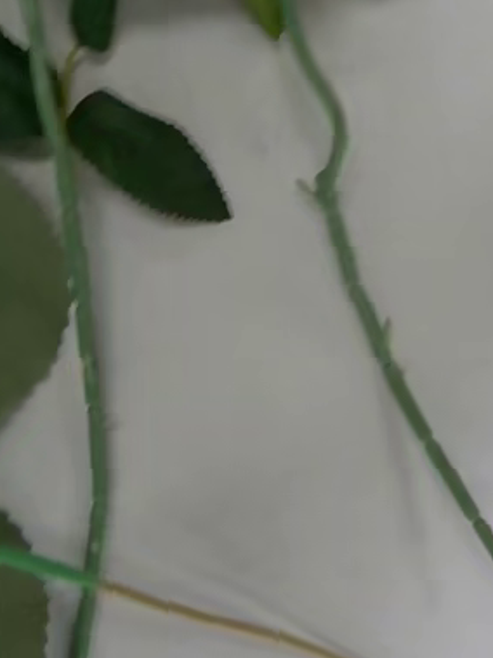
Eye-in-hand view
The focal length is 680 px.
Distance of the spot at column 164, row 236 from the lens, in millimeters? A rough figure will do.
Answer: 223
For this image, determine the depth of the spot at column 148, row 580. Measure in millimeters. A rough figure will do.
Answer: 243
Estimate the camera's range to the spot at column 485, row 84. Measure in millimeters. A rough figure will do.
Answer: 247
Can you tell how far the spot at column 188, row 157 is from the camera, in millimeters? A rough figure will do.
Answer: 218
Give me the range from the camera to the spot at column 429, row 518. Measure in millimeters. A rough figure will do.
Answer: 272
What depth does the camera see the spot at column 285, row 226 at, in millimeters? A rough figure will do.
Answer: 234
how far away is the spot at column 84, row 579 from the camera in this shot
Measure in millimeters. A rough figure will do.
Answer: 219
